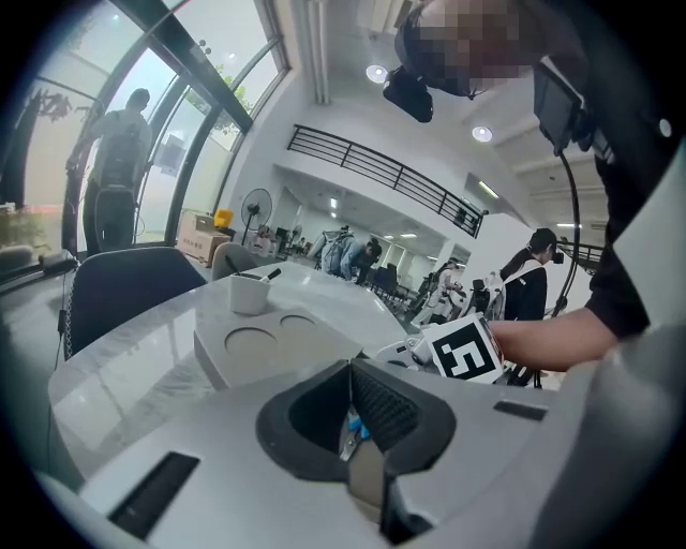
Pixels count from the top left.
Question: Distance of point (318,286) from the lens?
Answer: 0.79 m

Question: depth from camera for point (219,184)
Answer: 2.35 m

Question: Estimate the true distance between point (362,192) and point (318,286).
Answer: 3.59 m

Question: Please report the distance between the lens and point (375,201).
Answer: 3.73 m

